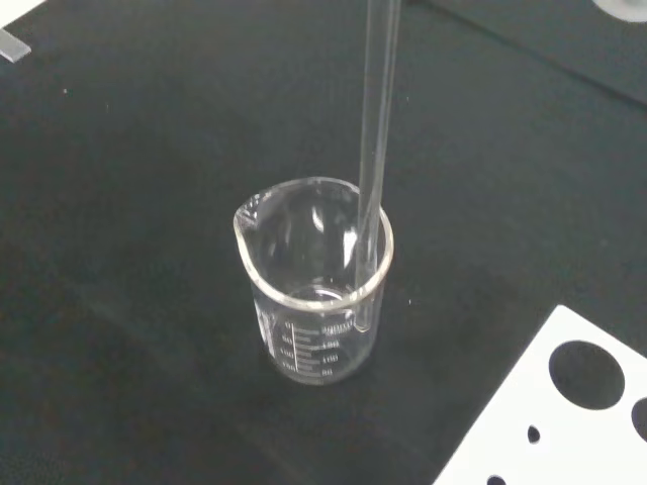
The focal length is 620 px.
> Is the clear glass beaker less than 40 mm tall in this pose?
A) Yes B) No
B) No
